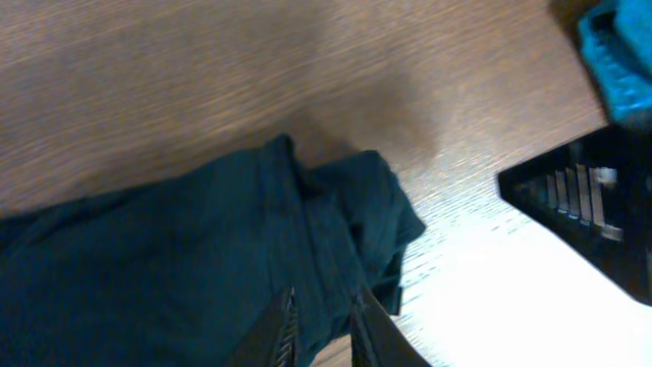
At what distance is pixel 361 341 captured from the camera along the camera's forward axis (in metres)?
0.064

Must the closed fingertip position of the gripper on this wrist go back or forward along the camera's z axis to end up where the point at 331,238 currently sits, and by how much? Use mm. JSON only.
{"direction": "forward", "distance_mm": 107}

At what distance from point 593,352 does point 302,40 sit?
13.78 inches

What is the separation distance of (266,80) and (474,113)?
0.559 ft

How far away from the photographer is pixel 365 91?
0.257 meters

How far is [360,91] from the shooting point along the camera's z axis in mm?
256

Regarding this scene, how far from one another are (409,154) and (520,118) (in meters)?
0.109

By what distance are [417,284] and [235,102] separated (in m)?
0.191

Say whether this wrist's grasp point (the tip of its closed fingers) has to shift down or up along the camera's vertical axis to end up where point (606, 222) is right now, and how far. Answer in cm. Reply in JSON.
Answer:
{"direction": "up", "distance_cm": 1.9}

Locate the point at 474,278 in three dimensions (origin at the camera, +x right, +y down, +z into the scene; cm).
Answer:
(11.7, 7.5, 26.1)

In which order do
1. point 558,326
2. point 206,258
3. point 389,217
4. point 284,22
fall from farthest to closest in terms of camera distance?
point 558,326 > point 284,22 > point 389,217 > point 206,258

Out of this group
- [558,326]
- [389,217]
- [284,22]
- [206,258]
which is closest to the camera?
[206,258]

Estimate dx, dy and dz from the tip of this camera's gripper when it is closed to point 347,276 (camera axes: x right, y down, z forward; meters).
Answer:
(0.014, 0.023, 0.106)

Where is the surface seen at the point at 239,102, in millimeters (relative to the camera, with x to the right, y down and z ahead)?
(-63, -59, 238)

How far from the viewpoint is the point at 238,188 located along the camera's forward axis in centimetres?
20.3

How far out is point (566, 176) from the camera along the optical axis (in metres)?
0.140

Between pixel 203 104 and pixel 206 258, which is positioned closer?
pixel 206 258

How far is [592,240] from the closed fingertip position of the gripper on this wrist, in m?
0.112

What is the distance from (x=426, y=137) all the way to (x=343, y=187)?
9.3cm

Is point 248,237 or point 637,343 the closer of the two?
point 248,237

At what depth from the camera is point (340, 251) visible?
0.203 meters

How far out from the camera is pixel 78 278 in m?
0.178

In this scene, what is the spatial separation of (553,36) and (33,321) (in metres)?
0.431

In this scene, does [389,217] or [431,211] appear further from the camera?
[431,211]

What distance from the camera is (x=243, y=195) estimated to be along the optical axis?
202 millimetres

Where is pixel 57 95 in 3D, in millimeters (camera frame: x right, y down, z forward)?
(-178, -59, 216)

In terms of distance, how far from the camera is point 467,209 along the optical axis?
0.869 ft
